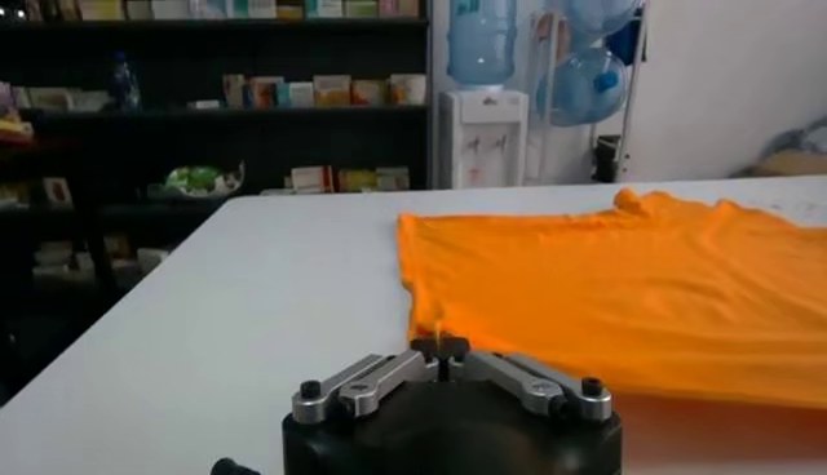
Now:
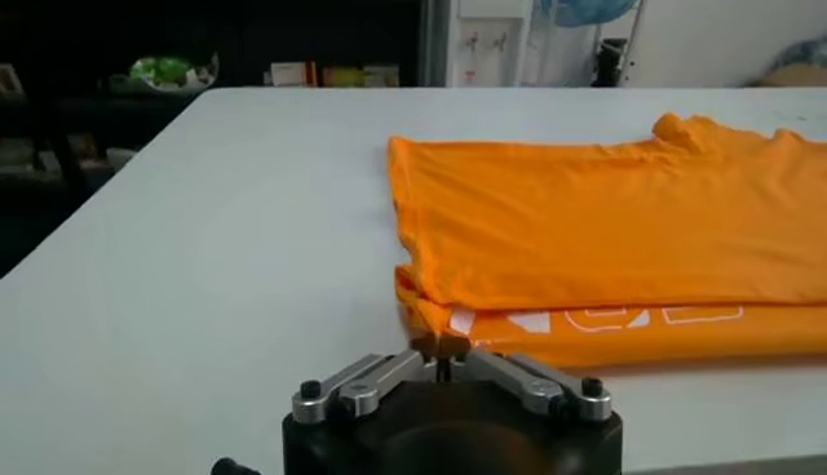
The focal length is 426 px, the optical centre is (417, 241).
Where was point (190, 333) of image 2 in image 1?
[194, 425]
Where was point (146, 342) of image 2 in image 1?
[154, 434]
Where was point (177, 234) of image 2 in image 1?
[192, 332]
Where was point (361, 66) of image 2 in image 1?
[373, 168]
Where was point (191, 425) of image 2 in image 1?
out of view
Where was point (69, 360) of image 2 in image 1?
[84, 453]
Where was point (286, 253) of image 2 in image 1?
[287, 349]
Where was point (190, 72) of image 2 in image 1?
[218, 179]
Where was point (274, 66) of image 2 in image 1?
[294, 171]
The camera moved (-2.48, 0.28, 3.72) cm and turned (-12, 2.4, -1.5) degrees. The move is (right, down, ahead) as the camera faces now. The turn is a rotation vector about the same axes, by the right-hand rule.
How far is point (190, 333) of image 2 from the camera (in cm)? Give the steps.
Match in image 1: (194, 425)
Lens distortion: small
With the camera's turn undone = (194, 425) rotated by (12, -2.4, 1.5) degrees = (182, 324)
Disparity in y = 324 - 333 = -9 px, too small to triangulate
Estimated depth ~ 25.4 cm
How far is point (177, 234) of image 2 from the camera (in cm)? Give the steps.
Match in image 1: (192, 332)
Lens distortion: small
With the camera's turn undone = (192, 332) rotated by (12, -2.4, 1.5) degrees = (173, 236)
Disparity in x = 173 - 177 = -4 px, too small to triangulate
Estimated depth ~ 33.7 cm
